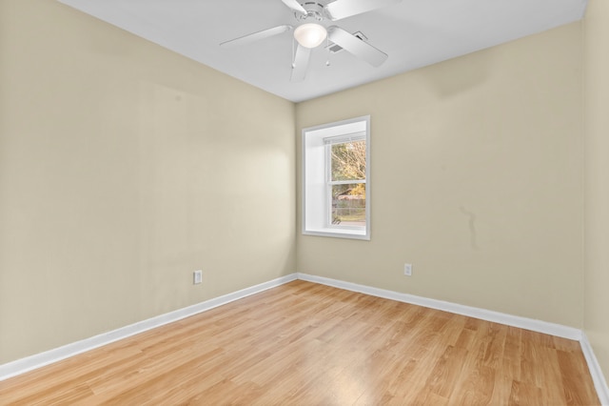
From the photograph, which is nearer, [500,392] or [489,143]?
[500,392]

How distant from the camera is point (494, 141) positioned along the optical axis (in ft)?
8.86

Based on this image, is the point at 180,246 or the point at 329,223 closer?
the point at 180,246

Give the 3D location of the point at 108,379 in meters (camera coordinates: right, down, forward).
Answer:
(-1.26, 1.13, 1.87)

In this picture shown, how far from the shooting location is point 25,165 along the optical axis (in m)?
1.96

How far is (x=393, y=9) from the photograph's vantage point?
2.15m

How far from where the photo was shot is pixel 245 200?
351cm

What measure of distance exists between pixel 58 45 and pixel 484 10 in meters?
3.15

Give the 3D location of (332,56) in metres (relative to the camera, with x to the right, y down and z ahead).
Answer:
(0.27, -1.43, 2.86)

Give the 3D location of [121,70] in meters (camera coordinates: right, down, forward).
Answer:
(-1.52, -1.10, 2.43)

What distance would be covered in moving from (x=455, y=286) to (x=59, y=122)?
366 cm

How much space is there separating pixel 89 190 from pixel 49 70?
87 centimetres

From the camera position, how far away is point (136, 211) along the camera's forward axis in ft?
8.32

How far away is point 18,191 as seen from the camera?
1.93 metres

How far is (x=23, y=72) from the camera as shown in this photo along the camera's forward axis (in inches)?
77.2

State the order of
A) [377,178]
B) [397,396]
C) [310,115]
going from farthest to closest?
[310,115] > [377,178] > [397,396]

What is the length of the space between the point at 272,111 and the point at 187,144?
1.36 meters

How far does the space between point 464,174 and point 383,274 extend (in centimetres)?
140

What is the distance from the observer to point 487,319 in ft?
8.95

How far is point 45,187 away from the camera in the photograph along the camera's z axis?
2.04 metres

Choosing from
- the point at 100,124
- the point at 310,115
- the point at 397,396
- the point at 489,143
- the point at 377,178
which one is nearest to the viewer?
the point at 397,396

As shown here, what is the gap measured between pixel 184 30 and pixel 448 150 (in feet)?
8.82

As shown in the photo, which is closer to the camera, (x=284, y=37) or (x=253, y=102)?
(x=284, y=37)
